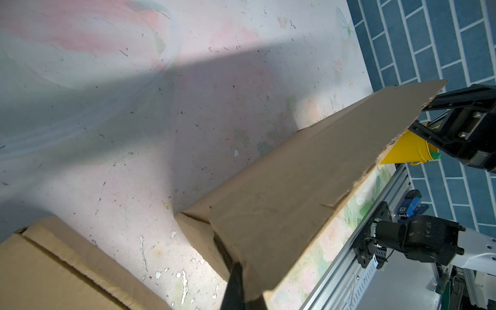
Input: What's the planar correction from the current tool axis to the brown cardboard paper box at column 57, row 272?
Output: 14.9 centimeters left / 4.6 centimeters down
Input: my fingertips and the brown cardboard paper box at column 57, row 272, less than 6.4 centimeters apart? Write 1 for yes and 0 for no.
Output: 0
